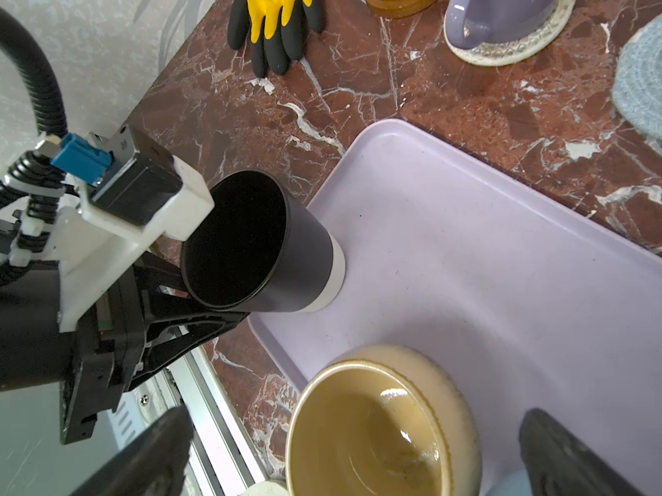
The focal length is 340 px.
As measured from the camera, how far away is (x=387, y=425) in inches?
9.38

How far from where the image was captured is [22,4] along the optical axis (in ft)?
1.506

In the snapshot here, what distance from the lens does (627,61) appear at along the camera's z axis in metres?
0.226

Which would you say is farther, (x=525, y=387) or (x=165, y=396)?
(x=165, y=396)

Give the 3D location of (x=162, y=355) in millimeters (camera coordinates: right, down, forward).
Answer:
(-112, 67, 237)

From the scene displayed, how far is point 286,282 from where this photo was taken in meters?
0.220

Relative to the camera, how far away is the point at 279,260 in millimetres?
203

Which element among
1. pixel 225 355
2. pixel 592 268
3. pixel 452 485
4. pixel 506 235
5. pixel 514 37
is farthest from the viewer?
pixel 225 355

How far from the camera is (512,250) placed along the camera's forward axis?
0.236m

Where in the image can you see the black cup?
[256,244]

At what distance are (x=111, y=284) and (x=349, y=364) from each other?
0.410 ft

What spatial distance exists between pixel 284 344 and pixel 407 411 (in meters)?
0.118

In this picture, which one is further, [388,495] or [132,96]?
[132,96]

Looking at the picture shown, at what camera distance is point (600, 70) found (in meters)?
0.239

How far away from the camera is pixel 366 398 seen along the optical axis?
0.226 m

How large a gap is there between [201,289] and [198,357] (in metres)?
0.149

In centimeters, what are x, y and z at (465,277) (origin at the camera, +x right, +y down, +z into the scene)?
(10.0, 2.0, 24.7)

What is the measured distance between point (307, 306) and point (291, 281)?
0.055 m
